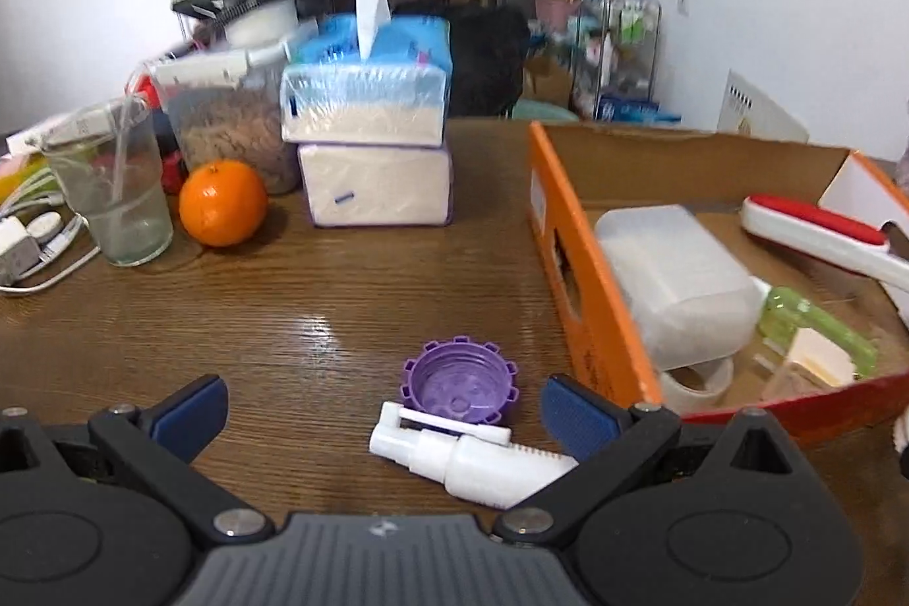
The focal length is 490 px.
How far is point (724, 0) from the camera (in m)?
1.118
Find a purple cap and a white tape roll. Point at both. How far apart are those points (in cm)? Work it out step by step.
Purple cap: pixel (463, 381), depth ~ 22.6 cm
White tape roll: pixel (708, 381), depth ~ 20.3 cm
Difference across the image ~ 12.5 cm
Depth difference = 22.6 - 20.3 = 2.3 cm
Total distance = sqrt(difference across the image**2 + depth difference**2) = sqrt(12.5**2 + 2.3**2) = 12.7 cm
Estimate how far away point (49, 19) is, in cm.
222.7
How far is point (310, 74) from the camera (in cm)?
28.1
